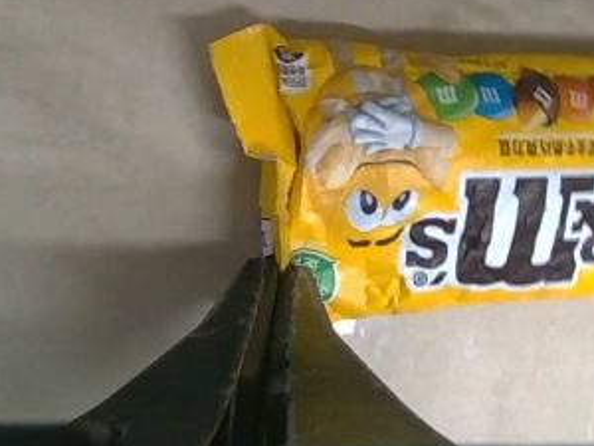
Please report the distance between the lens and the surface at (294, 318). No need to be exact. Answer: Approximately 113 mm.
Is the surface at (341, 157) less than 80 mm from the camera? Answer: No.
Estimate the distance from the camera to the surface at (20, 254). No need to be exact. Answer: Approximately 144 mm.
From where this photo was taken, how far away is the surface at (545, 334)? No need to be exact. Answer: Approximately 197 mm.
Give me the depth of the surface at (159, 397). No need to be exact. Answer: Approximately 86 mm.
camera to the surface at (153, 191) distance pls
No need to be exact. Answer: Approximately 150 mm.
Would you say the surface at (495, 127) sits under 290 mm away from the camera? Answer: Yes.
